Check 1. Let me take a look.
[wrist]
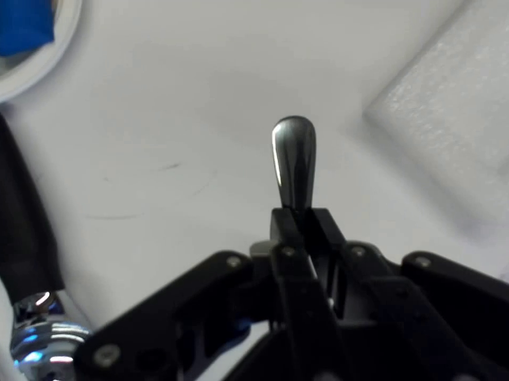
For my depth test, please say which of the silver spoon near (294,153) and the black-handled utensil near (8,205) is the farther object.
The black-handled utensil.
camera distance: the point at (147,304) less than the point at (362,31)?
Yes.
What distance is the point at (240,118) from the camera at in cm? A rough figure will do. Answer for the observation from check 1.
About 26cm.
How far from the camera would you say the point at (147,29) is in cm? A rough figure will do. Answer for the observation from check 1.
About 25cm.
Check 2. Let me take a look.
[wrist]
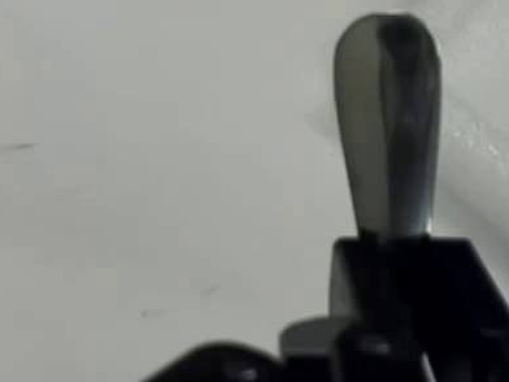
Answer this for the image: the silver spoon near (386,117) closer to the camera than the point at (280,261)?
Yes.
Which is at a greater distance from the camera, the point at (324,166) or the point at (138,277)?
The point at (324,166).
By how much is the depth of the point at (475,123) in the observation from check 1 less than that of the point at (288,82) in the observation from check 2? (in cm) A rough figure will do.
12cm.
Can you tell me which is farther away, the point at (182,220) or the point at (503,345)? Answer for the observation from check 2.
The point at (182,220).
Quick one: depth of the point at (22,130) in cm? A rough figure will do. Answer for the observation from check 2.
About 33cm.
